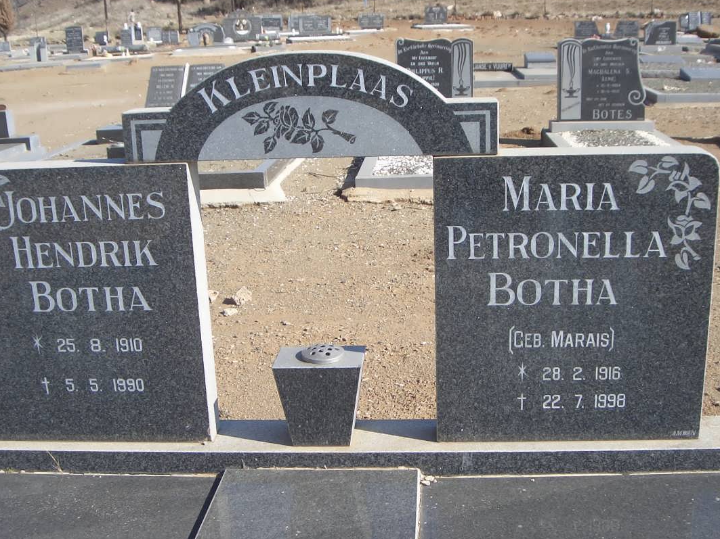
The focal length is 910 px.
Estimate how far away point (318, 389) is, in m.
2.167
